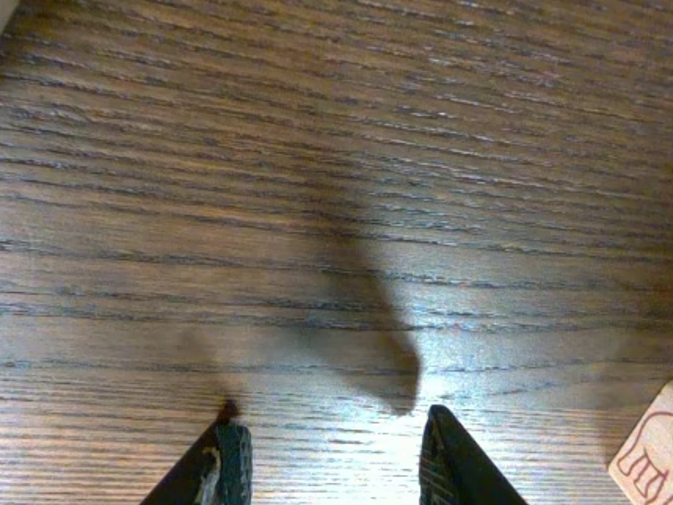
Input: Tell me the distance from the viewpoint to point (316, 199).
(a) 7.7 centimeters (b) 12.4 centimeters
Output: a
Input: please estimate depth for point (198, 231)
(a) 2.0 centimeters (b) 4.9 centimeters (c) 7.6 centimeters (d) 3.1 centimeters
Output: c
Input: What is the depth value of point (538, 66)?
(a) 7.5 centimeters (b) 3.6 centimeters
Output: a
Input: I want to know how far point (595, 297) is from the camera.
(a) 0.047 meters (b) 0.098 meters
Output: b
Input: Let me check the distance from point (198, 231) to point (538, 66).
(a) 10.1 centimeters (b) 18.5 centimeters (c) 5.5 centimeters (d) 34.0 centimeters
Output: c
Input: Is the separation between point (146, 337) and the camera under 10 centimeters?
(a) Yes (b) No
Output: a
